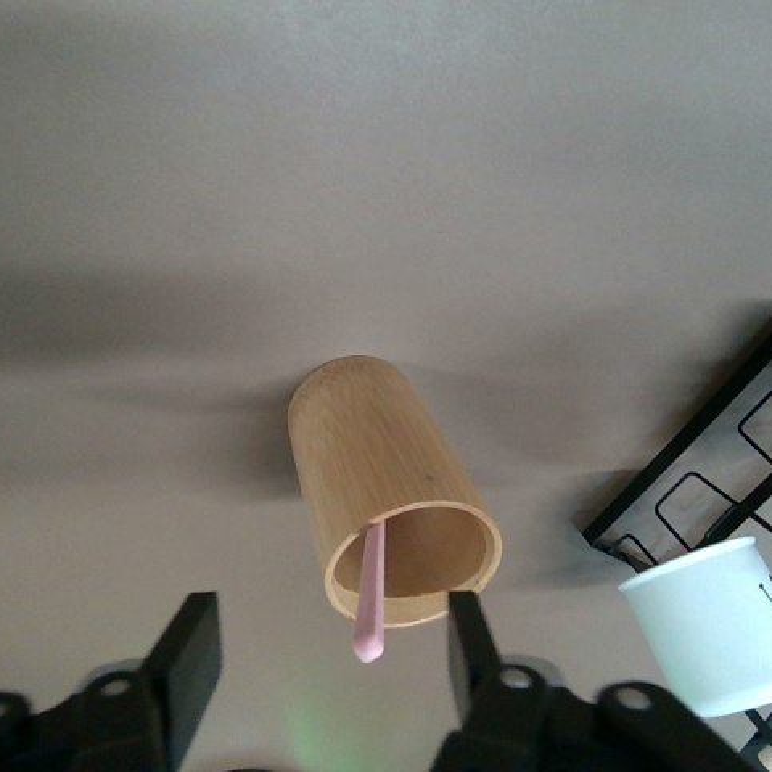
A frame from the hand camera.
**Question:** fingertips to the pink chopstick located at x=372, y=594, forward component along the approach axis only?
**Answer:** 35 mm

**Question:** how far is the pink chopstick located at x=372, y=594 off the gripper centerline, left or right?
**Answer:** 10 mm right

